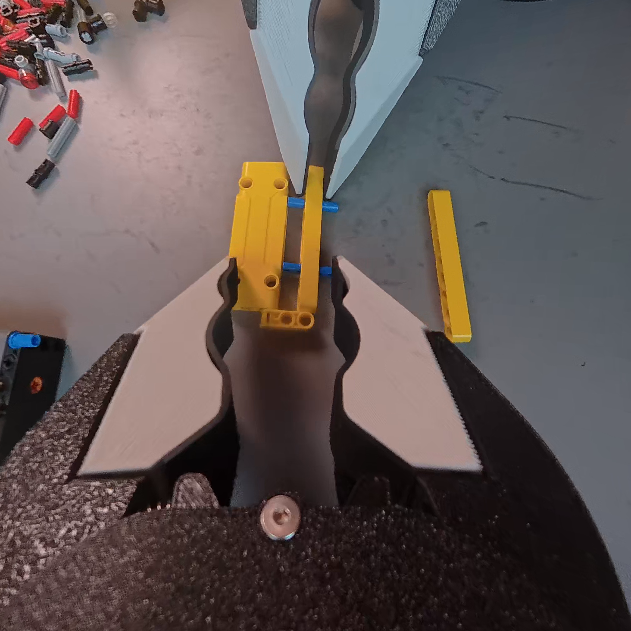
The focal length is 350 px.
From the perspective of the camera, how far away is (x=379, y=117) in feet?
0.461

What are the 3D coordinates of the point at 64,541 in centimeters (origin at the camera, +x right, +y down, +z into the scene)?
(-3.8, 3.4, 5.2)

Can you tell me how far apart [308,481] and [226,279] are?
0.087 meters

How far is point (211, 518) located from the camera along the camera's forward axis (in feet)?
0.172

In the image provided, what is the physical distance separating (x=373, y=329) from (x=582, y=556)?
5.8 cm

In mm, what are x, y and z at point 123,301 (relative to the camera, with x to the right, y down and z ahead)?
(-89, -7, 154)

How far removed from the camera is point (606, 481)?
14.7cm

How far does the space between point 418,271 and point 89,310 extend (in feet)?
0.501

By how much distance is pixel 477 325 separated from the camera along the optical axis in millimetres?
158

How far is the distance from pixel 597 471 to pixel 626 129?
16.4 cm

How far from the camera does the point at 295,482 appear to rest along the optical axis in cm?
14.2

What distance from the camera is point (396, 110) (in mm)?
180

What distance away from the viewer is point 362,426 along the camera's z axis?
2.84 inches

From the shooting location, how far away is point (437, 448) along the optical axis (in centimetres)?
6.9

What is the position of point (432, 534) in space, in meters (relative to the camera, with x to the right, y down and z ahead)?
(0.017, 0.031, 0.054)

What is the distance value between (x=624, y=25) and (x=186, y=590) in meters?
0.306

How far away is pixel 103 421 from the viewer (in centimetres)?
6.9
